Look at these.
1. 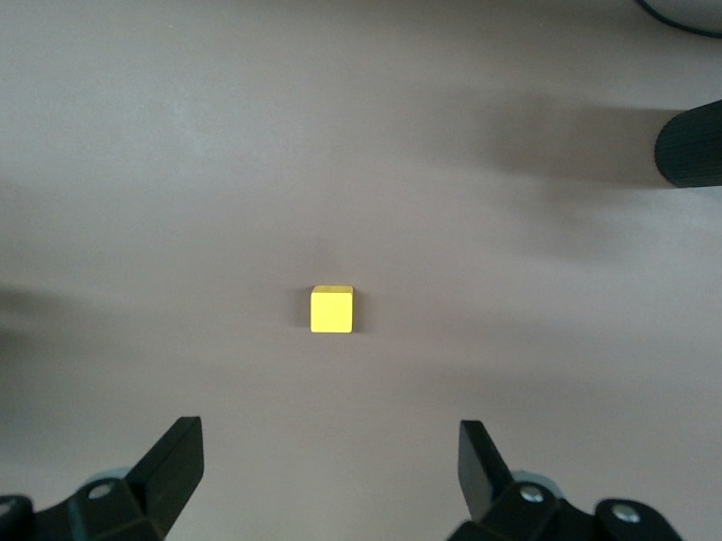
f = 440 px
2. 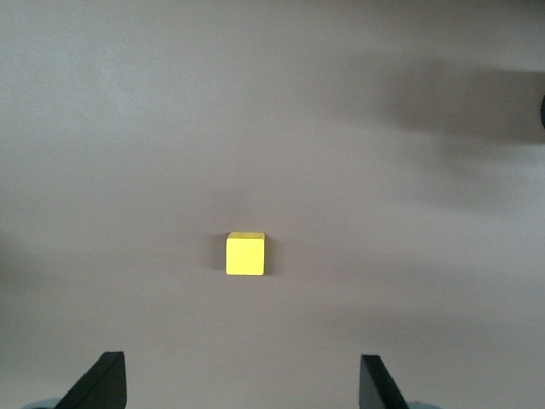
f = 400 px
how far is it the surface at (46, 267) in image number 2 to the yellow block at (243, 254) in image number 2 29.7 cm.
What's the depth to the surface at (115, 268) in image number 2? 57.5 cm.
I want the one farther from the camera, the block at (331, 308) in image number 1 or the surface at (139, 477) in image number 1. The block at (331, 308) in image number 1.
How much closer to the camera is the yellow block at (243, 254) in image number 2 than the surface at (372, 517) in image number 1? 9.8 cm.
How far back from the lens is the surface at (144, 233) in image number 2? 56.9 cm.
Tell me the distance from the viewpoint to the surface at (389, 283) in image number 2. 57.7 cm.
